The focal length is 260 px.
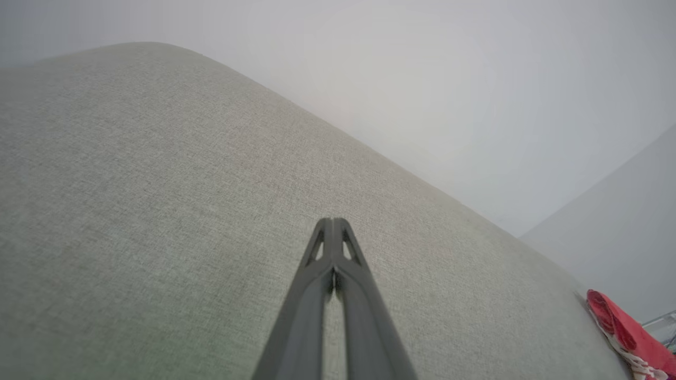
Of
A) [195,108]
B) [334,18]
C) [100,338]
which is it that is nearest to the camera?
[100,338]

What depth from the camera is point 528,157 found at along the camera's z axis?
625 mm

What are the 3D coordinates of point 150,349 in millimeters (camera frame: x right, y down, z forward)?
(-96, 89, 129)

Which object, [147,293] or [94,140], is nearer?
[147,293]

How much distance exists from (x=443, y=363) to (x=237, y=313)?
0.171 meters

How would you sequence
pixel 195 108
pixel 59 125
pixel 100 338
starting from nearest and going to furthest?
pixel 100 338
pixel 59 125
pixel 195 108

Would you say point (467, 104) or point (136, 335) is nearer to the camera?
point (136, 335)

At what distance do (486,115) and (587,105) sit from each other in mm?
232

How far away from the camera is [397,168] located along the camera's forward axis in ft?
1.329

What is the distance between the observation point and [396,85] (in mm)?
552

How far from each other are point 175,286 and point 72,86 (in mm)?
220

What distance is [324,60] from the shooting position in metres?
0.535

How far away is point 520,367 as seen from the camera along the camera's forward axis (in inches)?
9.24

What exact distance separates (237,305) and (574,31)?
0.710 meters

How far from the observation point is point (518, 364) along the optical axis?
0.774ft

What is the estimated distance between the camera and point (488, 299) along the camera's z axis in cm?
27.6

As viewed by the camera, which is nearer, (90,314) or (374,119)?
(90,314)

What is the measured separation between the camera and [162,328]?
0.137 m

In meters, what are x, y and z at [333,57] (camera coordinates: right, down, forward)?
(0.004, -0.261, 0.530)

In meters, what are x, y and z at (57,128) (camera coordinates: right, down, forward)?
(-0.207, -0.040, 0.182)

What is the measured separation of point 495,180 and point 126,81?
781 millimetres

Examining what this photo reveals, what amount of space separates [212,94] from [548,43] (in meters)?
0.623

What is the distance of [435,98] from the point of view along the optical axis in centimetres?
56.2
